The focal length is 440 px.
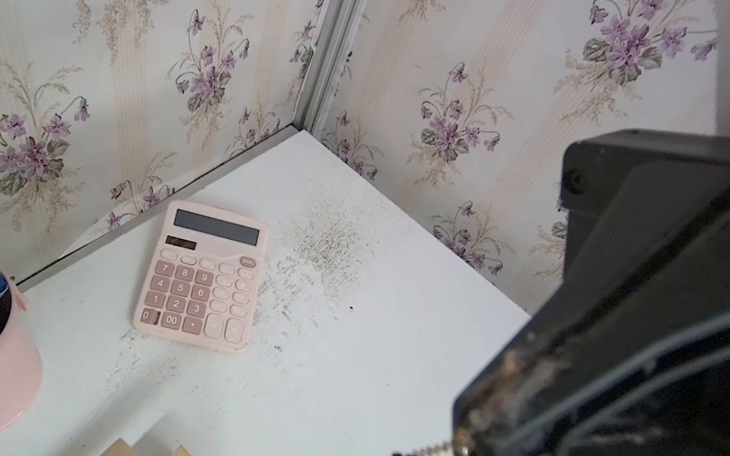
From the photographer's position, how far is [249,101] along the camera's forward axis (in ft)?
1.947

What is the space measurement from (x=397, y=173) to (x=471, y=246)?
15.4 cm

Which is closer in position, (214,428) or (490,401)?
(490,401)

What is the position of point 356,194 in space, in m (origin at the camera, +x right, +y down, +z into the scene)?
(-0.017, -0.046, 0.656)

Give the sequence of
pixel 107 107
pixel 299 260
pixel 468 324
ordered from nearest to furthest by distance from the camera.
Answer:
pixel 107 107 → pixel 299 260 → pixel 468 324

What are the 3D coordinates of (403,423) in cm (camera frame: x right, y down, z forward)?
(3.5, 19.1, 46.9)

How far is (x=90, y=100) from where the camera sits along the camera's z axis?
1.219ft

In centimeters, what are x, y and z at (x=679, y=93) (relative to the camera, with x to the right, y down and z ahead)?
(31.1, -12.7, 51.3)

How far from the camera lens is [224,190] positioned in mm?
563

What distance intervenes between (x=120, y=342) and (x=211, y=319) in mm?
91

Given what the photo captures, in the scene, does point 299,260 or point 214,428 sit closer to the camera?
point 214,428

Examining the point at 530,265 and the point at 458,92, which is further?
the point at 530,265

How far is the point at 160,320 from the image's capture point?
412mm

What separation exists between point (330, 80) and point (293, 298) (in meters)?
0.346

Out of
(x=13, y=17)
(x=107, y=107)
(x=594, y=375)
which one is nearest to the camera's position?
(x=594, y=375)

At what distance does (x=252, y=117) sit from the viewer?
0.624m

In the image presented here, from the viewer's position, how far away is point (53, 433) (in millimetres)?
330

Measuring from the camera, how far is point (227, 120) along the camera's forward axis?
0.575 meters

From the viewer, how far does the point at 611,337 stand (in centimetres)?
8.5

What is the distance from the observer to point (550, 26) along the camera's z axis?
1.754 feet

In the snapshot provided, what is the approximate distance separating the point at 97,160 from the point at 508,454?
466mm

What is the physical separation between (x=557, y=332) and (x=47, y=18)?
1.271 feet

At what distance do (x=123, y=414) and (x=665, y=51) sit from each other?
0.619 metres
